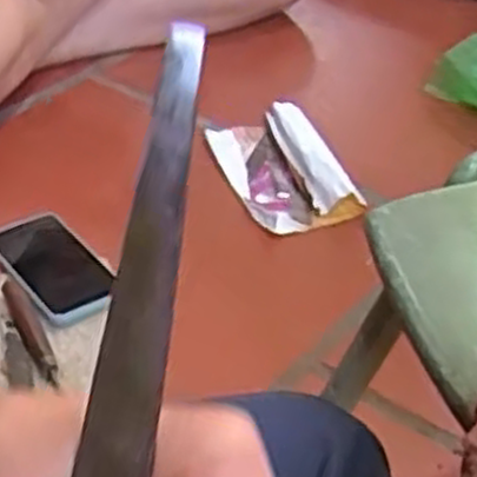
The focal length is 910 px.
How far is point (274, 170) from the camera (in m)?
0.96
